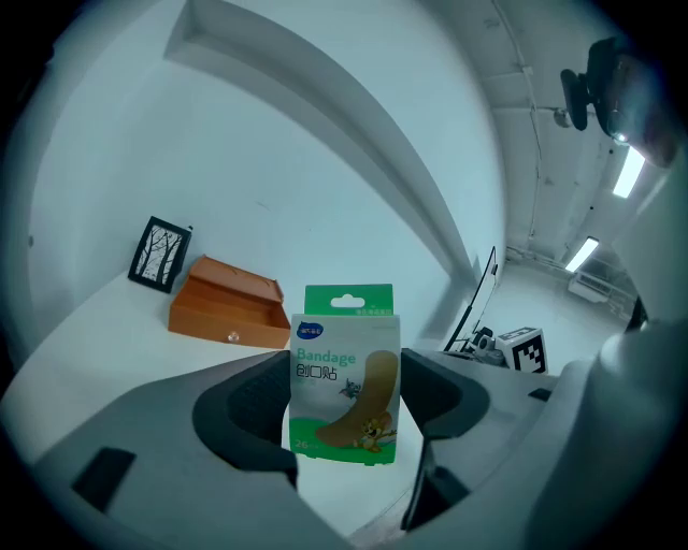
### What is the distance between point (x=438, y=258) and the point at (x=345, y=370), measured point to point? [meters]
1.489

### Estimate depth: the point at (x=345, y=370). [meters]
0.090

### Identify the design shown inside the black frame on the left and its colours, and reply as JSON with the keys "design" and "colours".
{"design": "bare trees with branches", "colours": ["black", "white"]}

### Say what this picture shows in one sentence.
A gripper holds a green and white box of bandages above a white surface, with an open orange-brown box and a framed picture behind it.

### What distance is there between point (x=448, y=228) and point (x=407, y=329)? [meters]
0.928

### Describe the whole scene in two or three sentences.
A fisheye view shows a gripper with dark fingertips holding a bandage box in front of a white table. On the table are an open orange-brown box and a black-framed picture, with a white wall behind them. To the right, the room extends back under a ceiling with bright strip lights, and there is a box with a black and white square marker on it.

